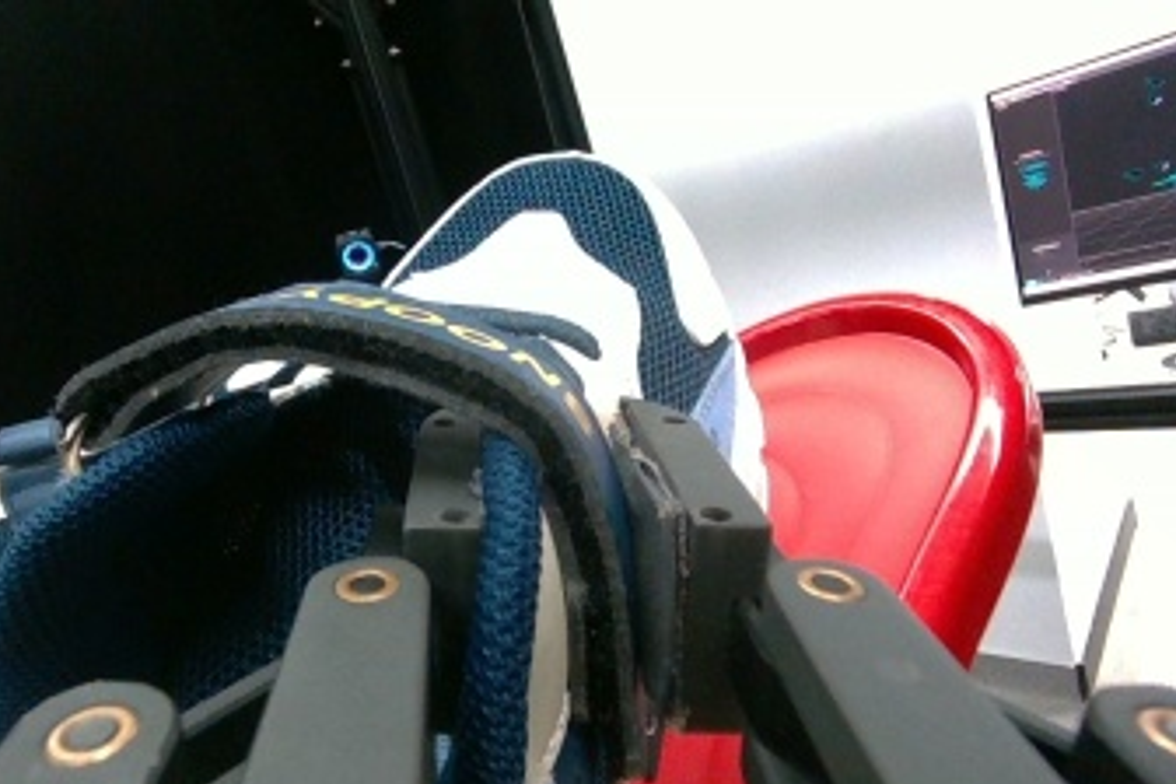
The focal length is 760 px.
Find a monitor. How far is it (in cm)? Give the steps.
Location: (1111, 131)
Edges: (1107, 59), (1144, 280)
Span in pixels = √((1144 − 1107)² + (280 − 59)²) = 224 px
Physical span ≈ 34.8 cm
Distance from the camera = focal length × physical span ÷ span in pixels = 760 × 34.8 ÷ 224 = 118.1 cm
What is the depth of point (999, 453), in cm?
19.0
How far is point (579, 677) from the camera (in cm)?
8.9
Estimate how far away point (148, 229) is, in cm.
119.1
